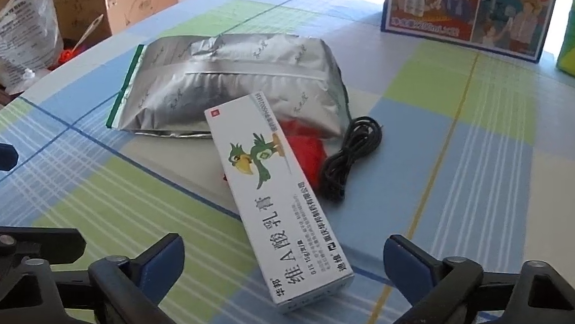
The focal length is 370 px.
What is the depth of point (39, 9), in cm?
84.6
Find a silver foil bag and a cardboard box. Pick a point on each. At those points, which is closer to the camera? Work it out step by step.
Silver foil bag: at (176, 77), depth ≈ 26.8 cm
Cardboard box: at (302, 261), depth ≈ 16.5 cm
Comparison: 16.5 < 26.8
Closer: cardboard box
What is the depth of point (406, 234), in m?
0.21
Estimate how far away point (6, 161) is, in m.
0.20
